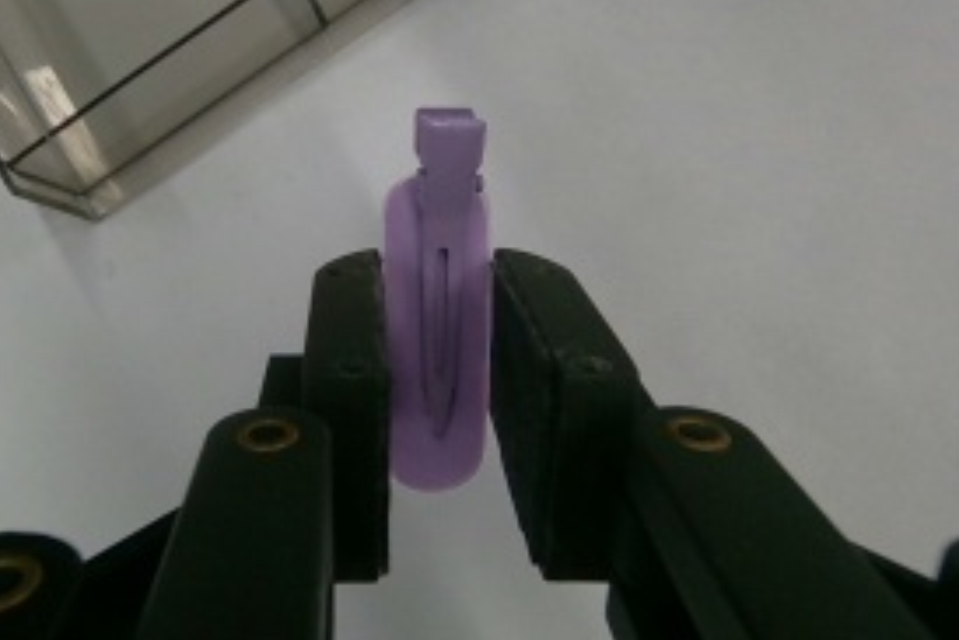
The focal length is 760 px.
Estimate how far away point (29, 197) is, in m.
0.14
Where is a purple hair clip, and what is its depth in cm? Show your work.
Position in the image: (439, 337)
Edge pixels: (437, 110), (437, 491)
Size in pixels = 491 - 110 = 381 px
Real size ≈ 4.7 cm
Distance = focal length × real size / size in pixels = 760 × 4.7 / 381 = 9.4 cm
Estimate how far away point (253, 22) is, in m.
0.14
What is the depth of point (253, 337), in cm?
15.6
